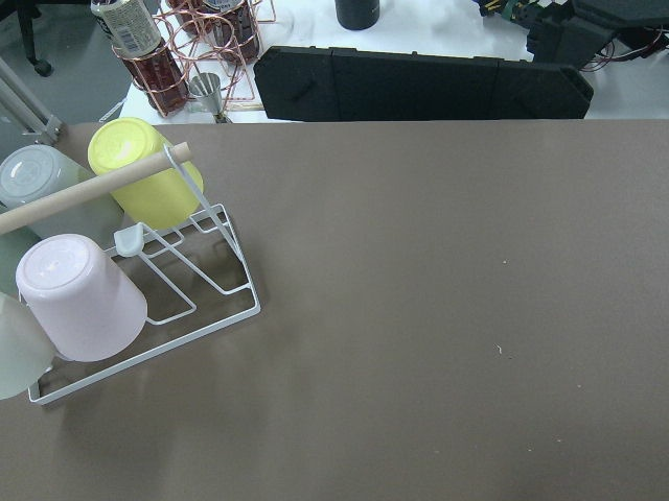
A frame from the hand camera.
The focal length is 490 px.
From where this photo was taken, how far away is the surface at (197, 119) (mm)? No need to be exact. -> about 702 millimeters
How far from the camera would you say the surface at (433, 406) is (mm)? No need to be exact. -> about 418 millimeters
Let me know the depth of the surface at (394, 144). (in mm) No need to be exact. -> about 546 millimeters
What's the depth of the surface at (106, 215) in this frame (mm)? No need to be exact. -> about 425 millimeters
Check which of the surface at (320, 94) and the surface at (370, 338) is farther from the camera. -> the surface at (320, 94)
